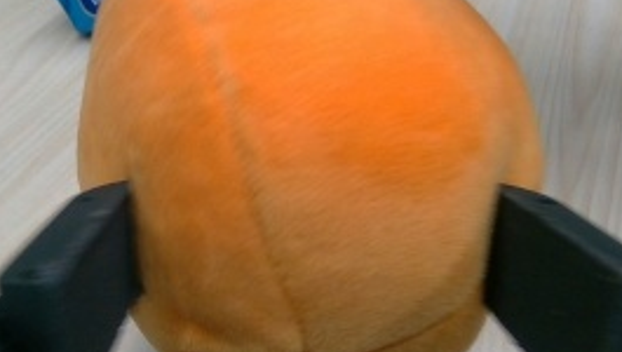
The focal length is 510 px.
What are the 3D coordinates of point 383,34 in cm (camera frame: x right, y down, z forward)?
(1.1, -2.2, 8.1)

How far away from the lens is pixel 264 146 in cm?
7.0

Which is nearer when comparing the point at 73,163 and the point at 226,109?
the point at 226,109

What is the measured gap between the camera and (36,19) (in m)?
0.318

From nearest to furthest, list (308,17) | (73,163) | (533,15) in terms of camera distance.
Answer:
(308,17), (73,163), (533,15)

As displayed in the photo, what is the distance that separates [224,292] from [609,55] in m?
0.267

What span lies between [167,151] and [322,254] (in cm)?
2.7

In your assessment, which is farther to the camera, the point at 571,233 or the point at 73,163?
the point at 73,163

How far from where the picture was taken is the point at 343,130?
7.3 centimetres

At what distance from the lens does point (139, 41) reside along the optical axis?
0.265ft

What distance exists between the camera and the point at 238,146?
7.0cm

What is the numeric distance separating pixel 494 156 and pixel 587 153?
157 millimetres

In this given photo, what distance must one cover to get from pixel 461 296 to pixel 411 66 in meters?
0.037

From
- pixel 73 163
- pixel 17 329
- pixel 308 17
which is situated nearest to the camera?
pixel 17 329

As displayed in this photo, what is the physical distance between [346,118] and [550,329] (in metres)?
0.043

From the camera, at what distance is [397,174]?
2.95 inches

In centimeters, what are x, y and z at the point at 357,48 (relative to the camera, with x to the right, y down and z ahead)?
(0.7, -1.9, 7.9)

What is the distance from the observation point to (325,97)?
0.242ft

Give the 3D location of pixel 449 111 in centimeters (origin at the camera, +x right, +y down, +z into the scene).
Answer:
(2.1, -1.0, 8.2)

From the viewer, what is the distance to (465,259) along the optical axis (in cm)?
8.1

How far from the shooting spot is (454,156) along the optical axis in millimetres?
81

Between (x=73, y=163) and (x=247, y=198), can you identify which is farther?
(x=73, y=163)

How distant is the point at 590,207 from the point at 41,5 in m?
0.341
